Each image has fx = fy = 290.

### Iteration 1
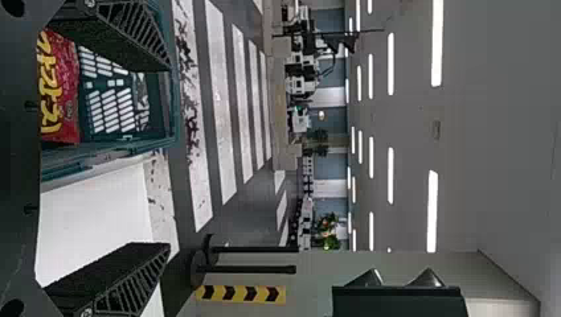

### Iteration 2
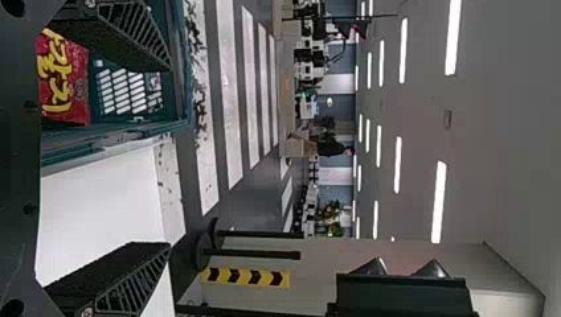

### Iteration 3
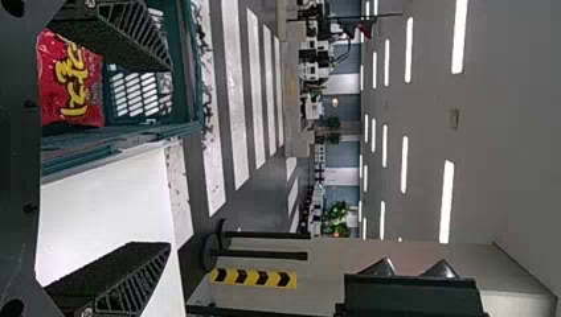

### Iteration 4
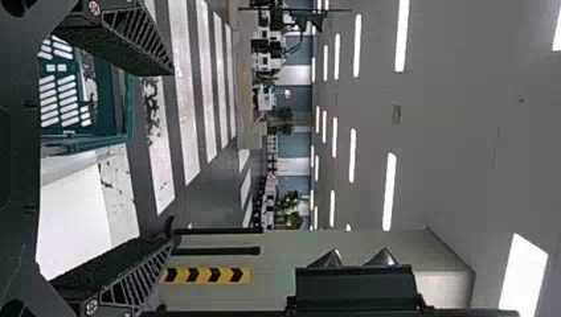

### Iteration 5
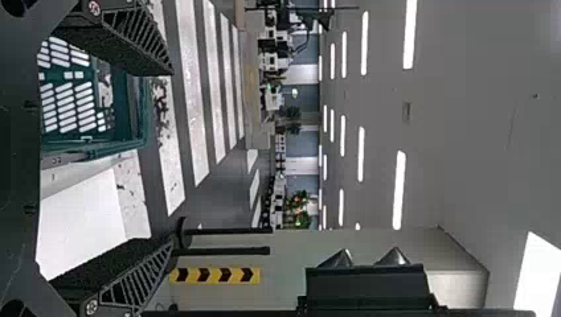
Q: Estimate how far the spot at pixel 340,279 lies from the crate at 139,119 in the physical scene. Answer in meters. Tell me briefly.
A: I'd say 1.62m.
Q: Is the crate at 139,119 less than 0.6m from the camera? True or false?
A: true
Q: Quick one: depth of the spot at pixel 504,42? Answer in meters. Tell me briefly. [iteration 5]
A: The depth is 2.10m.
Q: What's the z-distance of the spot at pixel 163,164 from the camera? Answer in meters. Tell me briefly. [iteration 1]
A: It's 2.05m away.
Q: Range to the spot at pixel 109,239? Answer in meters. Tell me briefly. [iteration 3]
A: About 0.46m from the camera.
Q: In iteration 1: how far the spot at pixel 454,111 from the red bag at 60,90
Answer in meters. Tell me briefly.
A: Approximately 3.76m.
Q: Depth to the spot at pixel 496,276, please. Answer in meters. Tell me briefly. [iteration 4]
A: It's 2.14m away.
